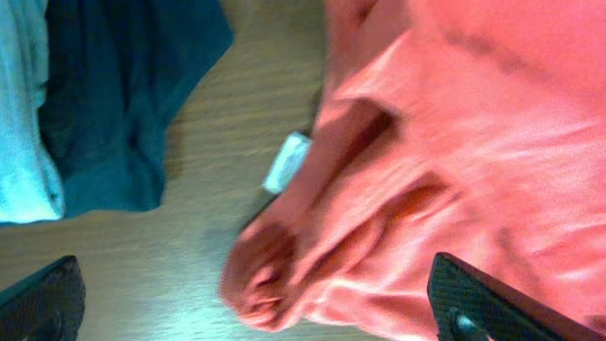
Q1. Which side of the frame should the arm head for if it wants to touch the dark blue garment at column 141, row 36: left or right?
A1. left

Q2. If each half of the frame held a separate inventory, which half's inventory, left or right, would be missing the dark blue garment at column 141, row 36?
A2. right

